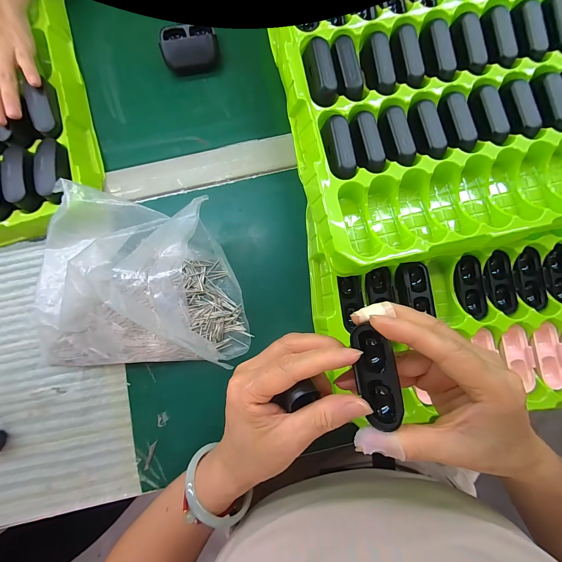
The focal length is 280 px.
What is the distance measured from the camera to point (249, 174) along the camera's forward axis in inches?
12.30

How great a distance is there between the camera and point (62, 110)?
11.77 inches

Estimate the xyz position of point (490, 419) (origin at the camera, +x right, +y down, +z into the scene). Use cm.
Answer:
(11.7, 7.8, 15.4)

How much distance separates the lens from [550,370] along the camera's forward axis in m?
0.272

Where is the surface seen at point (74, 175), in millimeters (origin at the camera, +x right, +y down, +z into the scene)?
(-212, -108, 283)

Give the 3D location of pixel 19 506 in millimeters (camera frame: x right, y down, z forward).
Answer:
(-252, 218, 266)

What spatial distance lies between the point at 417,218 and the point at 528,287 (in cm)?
13.5

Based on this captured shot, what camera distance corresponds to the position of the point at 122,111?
0.324 metres

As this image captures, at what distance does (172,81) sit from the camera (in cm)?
33.5

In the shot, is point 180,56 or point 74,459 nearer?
point 74,459

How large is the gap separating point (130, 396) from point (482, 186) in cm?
41.5

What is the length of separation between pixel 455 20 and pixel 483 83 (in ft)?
0.237

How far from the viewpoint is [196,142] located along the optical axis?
32.1 centimetres

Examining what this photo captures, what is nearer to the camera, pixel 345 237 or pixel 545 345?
pixel 345 237

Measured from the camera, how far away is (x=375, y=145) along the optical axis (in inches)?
10.11

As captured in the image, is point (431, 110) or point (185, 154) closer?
point (431, 110)

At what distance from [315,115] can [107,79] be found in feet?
0.879

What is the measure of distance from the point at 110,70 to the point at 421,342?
17.58 inches

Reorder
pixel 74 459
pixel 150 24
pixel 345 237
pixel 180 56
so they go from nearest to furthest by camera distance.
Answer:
pixel 345 237 < pixel 74 459 < pixel 180 56 < pixel 150 24

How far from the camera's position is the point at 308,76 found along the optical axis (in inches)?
10.52

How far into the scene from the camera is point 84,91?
327mm

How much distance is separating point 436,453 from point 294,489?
14.7 cm

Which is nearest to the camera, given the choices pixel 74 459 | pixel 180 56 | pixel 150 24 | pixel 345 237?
pixel 345 237
